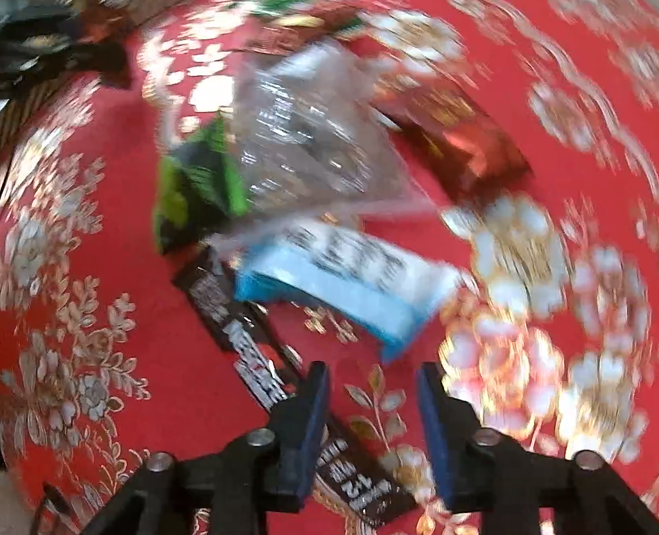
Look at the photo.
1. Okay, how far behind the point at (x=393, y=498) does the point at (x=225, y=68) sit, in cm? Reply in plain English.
Around 6.8 cm, I think.
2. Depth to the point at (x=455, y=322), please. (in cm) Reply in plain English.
Depth: 14.1 cm.
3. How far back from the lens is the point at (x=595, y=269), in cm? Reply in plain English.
I'd estimate 13.9 cm.
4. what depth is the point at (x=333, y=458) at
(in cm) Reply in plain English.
Approximately 12.7 cm.
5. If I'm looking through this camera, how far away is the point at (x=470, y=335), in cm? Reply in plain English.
Roughly 13.9 cm.
